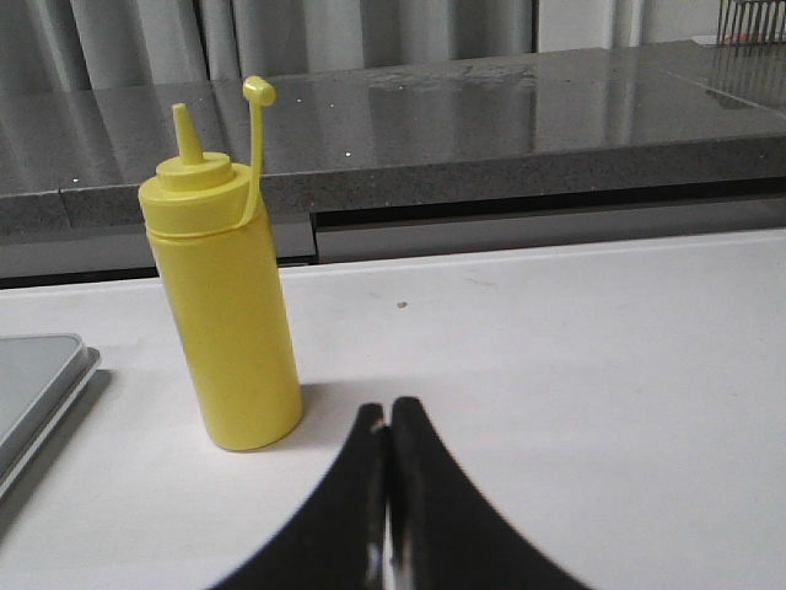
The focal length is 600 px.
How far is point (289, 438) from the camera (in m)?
0.382
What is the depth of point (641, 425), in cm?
36.5
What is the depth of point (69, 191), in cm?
55.5
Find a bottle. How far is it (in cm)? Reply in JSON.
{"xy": [225, 312], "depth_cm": 32.5}
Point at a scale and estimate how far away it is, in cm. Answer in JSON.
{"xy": [44, 381], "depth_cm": 39.3}
